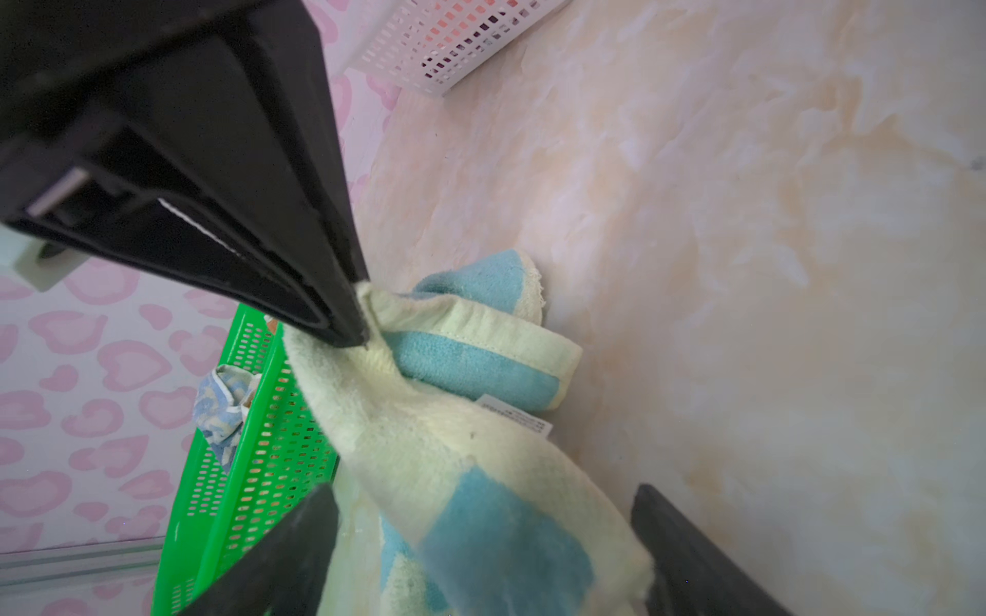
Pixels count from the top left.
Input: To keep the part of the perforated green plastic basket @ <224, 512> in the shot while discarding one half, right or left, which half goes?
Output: Right.
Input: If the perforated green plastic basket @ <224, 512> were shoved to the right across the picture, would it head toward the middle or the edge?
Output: The middle.
